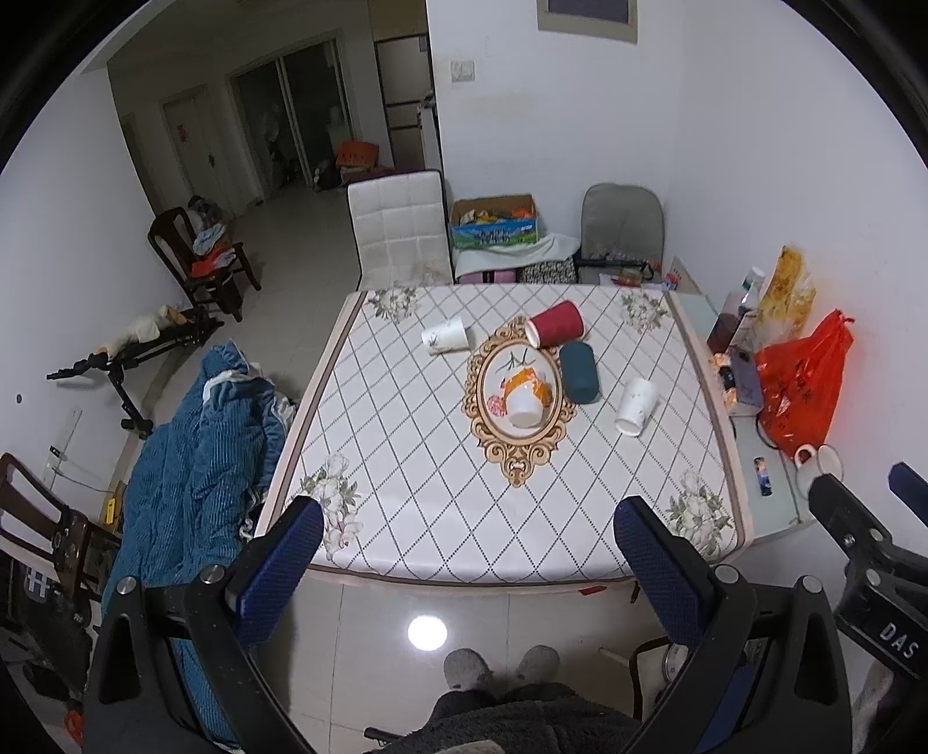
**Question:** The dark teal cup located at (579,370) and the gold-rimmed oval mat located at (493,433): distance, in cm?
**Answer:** 19.6 centimetres

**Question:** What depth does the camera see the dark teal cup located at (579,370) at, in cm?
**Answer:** 63.0 centimetres

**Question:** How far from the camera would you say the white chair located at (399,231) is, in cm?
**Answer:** 138.2 centimetres

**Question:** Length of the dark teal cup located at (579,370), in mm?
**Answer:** 124 millimetres

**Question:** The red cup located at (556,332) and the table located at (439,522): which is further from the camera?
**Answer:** The red cup

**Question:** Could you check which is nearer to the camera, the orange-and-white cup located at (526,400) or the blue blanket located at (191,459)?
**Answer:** The orange-and-white cup

